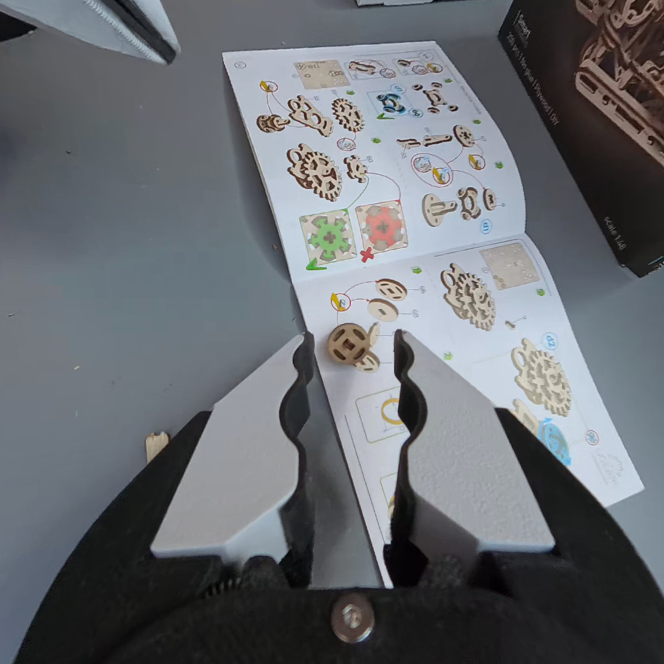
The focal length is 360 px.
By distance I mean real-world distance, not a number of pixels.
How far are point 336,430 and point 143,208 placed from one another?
0.477 ft

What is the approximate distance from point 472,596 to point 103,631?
2.12 inches

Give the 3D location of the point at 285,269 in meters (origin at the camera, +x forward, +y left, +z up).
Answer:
(0.190, 0.022, 0.030)

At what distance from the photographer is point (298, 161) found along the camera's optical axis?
7.70 inches

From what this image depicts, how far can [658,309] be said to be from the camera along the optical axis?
8.00 inches

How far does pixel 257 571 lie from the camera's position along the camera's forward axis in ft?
0.182

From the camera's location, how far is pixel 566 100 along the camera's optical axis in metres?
0.226

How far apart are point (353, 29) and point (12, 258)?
0.239 metres

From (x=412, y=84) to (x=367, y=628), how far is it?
271 mm

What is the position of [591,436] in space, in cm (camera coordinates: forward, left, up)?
(17.2, -13.6, -5.5)

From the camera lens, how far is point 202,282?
0.600ft

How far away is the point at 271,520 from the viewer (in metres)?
0.065

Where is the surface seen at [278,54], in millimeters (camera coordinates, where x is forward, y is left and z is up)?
(238, 30, 163)

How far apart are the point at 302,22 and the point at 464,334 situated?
0.224m

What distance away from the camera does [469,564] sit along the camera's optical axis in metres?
0.057

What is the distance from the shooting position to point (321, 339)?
0.574 feet

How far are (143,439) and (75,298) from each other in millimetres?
73

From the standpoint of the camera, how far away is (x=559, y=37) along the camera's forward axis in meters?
0.223
